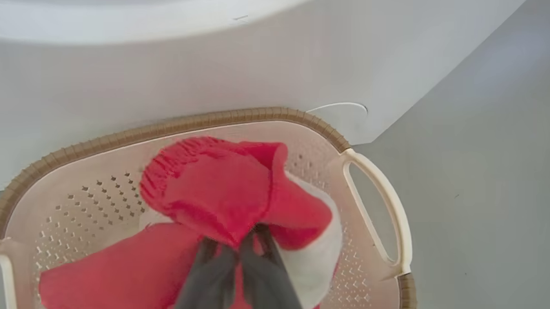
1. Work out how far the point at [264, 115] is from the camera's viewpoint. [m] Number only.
0.297
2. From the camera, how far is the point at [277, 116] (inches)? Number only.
11.9
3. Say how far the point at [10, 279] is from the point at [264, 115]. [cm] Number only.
23.8
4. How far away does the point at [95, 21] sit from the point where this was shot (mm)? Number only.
176
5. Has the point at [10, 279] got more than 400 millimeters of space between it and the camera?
no
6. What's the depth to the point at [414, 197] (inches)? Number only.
18.0
